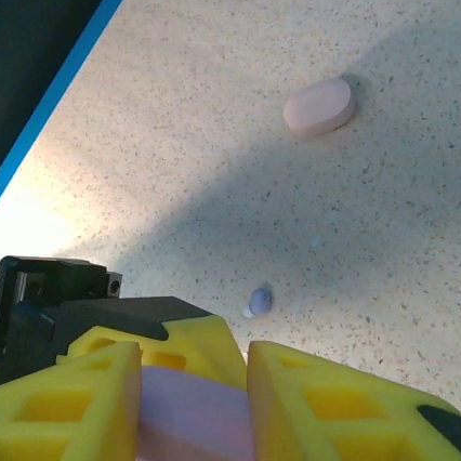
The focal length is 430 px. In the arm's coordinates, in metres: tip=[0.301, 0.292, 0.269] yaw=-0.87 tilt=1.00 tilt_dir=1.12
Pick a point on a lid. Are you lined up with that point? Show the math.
Lid: pixel (192, 422)
Spot straight below the gripper: (217, 365)
Error right in the image ≈ 0.000 m
Error up in the image ≈ -0.011 m
Image right, in the arm's axes = (cos(yaw), sin(yaw)) = (cos(-0.87), sin(-0.87)) = (0.645, -0.764)
Image up, in the arm's axes = (-sin(yaw), cos(yaw)) = (0.764, 0.645)
Move = error right * image right + error up * image up = 0.000 * (0.645, -0.764) + (-0.011) * (0.764, 0.645) = (-0.008, -0.007) m
Target = tip + move = (0.301, 0.292) + (-0.008, -0.007) = (0.293, 0.285) m
Length of the move = sqrt((-0.008)^2 + (-0.007)^2) = 0.011 m
Lined up (within 0.02 m)? 0.011 < 0.02, so yes
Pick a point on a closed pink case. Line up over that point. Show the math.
Closed pink case: pixel (316, 106)
Spot straight below the gripper: (217, 365)
Error right in the image ≈ -0.015 m (as if seen from straight overhead; perspective puts the point's pixel right of the landing spot)
Error up in the image ≈ 0.218 m
Image right, in the arm's axes = (cos(yaw), sin(yaw)) = (cos(-0.87), sin(-0.87)) = (0.645, -0.764)
Image up, in the arm's axes = (-sin(yaw), cos(yaw)) = (0.764, 0.645)
Move = error right * image right + error up * image up = -0.015 * (0.645, -0.764) + 0.218 * (0.764, 0.645) = (0.157, 0.152) m
Target = tip + move = (0.301, 0.292) + (0.157, 0.152) = (0.458, 0.444) m
Length of the move = sqrt(0.157^2 + 0.152^2) = 0.219 m
Lined up already (within 0.02 m)? 0.219 >= 0.02, so no
